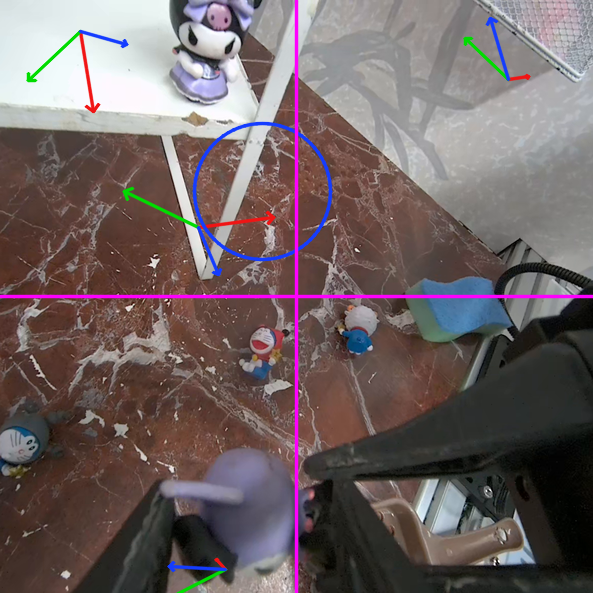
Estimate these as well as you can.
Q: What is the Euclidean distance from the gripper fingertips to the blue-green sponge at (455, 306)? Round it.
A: Looks like 37cm.
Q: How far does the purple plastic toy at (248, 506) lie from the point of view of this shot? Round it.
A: Estimated at 9cm.
